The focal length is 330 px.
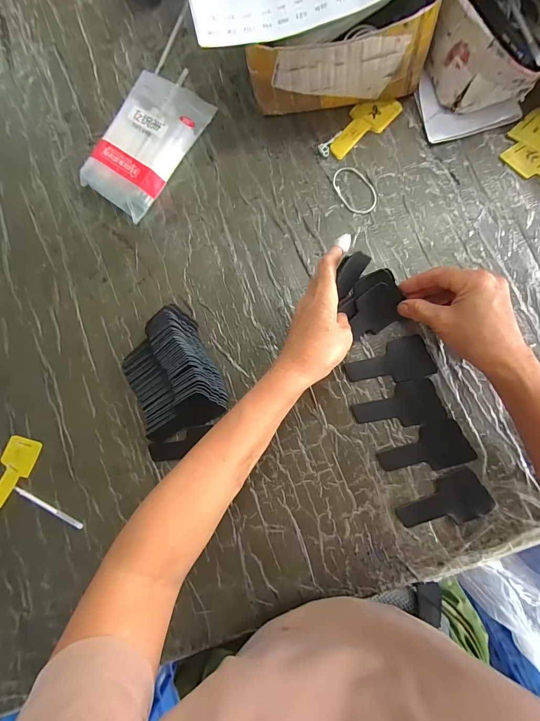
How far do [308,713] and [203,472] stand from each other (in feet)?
0.512

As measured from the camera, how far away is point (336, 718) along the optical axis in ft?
0.629

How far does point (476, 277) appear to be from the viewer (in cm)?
29.1

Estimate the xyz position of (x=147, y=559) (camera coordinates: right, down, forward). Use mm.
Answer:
(-92, 149, 247)

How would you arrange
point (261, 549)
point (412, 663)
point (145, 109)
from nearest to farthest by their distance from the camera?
point (412, 663), point (261, 549), point (145, 109)

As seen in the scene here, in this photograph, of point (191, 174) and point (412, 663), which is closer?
point (412, 663)

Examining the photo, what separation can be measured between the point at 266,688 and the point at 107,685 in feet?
0.298

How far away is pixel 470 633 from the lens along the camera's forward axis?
378 mm

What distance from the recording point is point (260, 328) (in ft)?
1.299

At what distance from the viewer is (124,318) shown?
42.5cm

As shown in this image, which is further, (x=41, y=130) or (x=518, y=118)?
(x=41, y=130)

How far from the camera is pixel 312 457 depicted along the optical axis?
0.369 meters

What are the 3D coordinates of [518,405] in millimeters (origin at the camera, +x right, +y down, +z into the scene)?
(210, 38, 279)

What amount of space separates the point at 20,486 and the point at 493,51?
70.6cm

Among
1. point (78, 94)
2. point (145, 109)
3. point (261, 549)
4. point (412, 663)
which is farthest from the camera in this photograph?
point (78, 94)

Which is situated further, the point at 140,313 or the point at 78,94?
the point at 78,94

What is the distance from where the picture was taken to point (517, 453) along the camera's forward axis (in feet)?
1.097

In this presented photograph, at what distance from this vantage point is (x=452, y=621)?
37.8cm

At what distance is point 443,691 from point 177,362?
33.1cm

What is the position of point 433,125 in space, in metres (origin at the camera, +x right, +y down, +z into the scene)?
(0.190, -0.272, 0.382)

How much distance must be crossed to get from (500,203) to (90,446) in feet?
1.819

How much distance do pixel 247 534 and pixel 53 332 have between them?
0.354m

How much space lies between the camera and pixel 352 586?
344 mm
